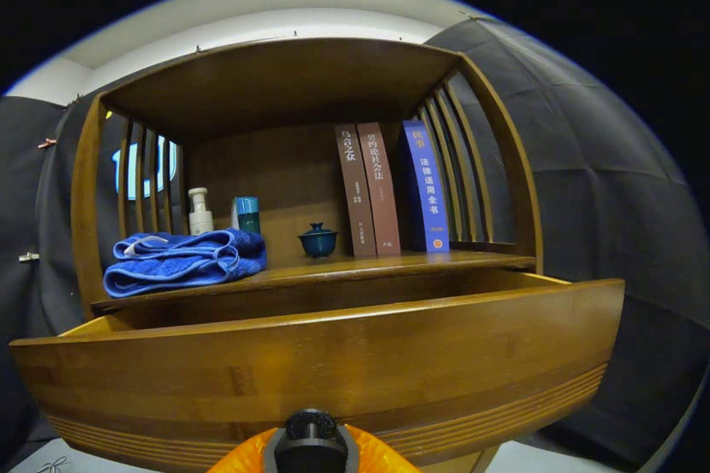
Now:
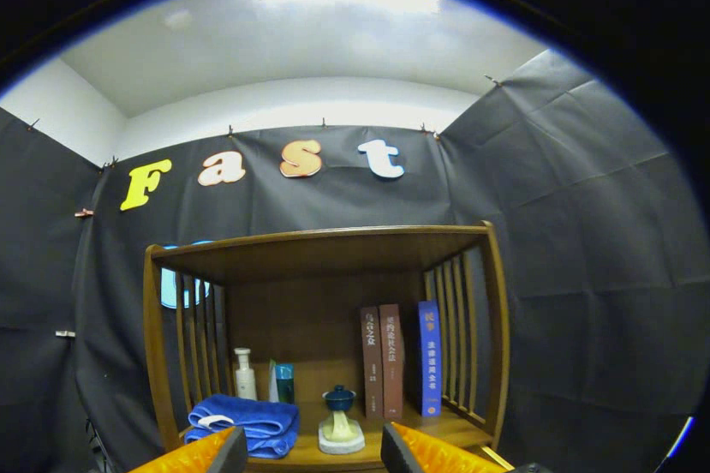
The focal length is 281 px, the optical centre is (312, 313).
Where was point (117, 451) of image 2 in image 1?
hidden
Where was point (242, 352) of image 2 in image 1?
[197, 191]
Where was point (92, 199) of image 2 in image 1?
[56, 130]
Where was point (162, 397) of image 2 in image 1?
[85, 221]
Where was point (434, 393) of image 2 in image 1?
[438, 221]
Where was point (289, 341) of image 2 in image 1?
[256, 188]
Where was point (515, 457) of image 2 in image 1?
hidden
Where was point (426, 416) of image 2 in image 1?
[431, 251]
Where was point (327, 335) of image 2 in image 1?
[300, 181]
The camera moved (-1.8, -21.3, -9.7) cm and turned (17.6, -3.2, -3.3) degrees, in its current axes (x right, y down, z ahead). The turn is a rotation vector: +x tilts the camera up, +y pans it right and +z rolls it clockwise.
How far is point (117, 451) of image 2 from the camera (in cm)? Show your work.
In image 1: hidden, so can't triangulate
Depth by eye: about 98.2 cm
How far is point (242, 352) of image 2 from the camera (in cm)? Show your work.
In image 1: (197, 191)
Lens distortion: too large to triangulate
Depth by eye: about 60.5 cm
